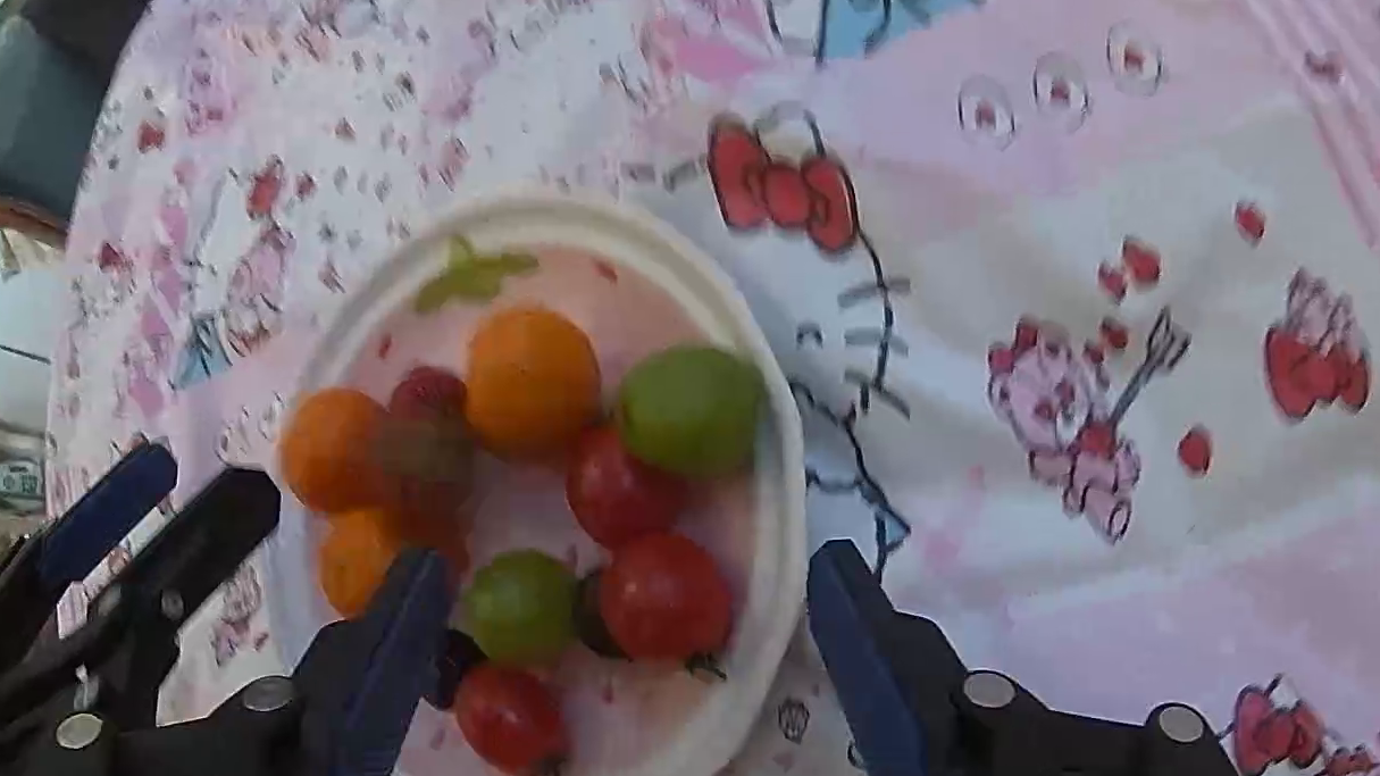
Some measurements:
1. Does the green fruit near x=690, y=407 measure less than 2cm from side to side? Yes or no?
no
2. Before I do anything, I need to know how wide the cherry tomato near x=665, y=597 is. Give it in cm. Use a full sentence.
The width across the cherry tomato near x=665, y=597 works out to 3.1cm.
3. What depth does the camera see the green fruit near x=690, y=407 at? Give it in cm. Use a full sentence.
The green fruit near x=690, y=407 is at a depth of 15.1cm.
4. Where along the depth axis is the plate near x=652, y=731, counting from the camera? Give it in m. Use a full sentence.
From the lens, the plate near x=652, y=731 is about 0.162m away.
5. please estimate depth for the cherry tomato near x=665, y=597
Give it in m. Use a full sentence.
Seen from the camera, the cherry tomato near x=665, y=597 lies at a depth of 0.151m.
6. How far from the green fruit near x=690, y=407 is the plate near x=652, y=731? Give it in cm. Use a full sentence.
The Euclidean distance from the plate near x=652, y=731 to the green fruit near x=690, y=407 measures 8.5cm.
